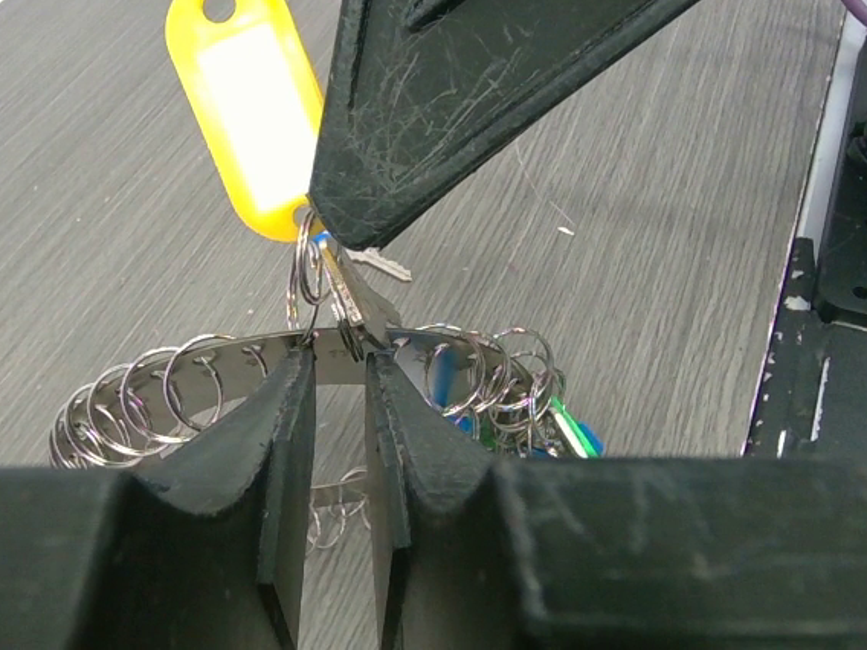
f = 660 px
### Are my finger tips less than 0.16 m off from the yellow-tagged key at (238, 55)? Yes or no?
Yes

